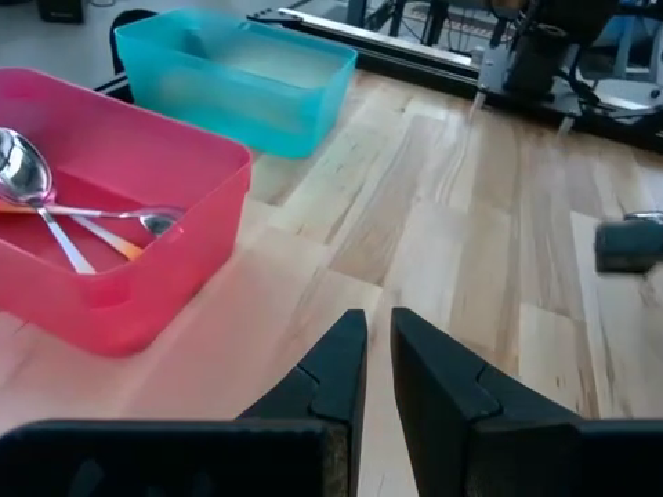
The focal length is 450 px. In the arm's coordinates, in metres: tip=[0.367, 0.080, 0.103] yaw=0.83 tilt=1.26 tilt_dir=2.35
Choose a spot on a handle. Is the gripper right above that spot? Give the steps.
Handle: at (76, 257)
Going straight down, the gripper lands: below the image
Gap right in the image: about -0.146 m
Gap up in the image: about 0.121 m
Image right, in the arm's axes = (cos(yaw), sin(yaw)) = (cos(0.83), sin(0.83)) = (0.675, 0.738)
Image up, in the arm's axes = (-sin(yaw), cos(yaw)) = (-0.738, 0.675)
Move = gap right * image right + gap up * image up = -0.146 * (0.675, 0.738) + 0.121 * (-0.738, 0.675) = (-0.188, -0.026) m
Target = tip + move = (0.367, 0.080) + (-0.188, -0.026) = (0.179, 0.054) m
Length of the move = sqrt((-0.188)^2 + (-0.026)^2) = 0.190 m
Lined up (within 0.02 m)? 0.190 >= 0.02, so no
